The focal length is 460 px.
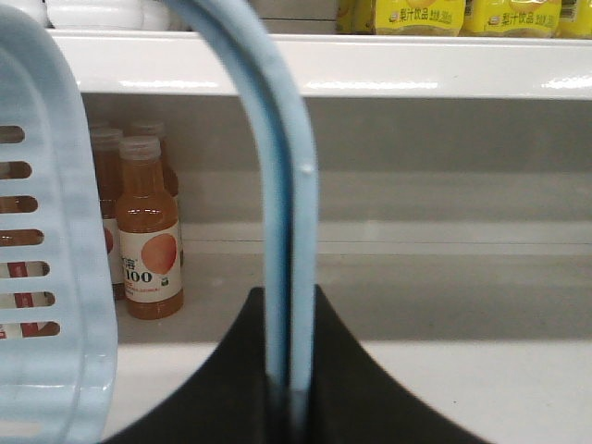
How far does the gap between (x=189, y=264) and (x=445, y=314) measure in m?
0.339

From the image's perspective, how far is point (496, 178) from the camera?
0.615 meters

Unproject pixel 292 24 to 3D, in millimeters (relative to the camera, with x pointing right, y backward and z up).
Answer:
(8, -520, 204)

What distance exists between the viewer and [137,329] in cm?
49.7

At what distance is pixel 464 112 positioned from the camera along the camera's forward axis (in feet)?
1.904

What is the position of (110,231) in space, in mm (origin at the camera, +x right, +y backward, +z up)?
(-191, -500, -30)

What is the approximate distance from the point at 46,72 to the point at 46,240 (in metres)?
0.084

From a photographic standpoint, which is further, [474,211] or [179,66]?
[474,211]

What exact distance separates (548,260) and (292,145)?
27.10 inches

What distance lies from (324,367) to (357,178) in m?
0.549

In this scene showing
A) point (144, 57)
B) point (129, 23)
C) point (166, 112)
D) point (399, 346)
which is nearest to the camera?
point (144, 57)

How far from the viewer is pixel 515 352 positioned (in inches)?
18.39

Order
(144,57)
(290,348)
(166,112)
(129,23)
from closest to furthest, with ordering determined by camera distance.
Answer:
(290,348)
(144,57)
(129,23)
(166,112)

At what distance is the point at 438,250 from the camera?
2.140 feet

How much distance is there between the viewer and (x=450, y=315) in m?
0.525

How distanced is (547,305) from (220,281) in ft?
1.308

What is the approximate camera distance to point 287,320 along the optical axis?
0.083 m

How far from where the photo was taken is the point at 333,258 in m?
0.638

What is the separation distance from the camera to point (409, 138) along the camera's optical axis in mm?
594

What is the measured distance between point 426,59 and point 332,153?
14.41 inches

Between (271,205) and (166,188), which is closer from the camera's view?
(271,205)

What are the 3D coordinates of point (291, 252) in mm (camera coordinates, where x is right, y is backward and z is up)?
(1, -85, -9)

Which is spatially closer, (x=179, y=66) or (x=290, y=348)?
(x=290, y=348)
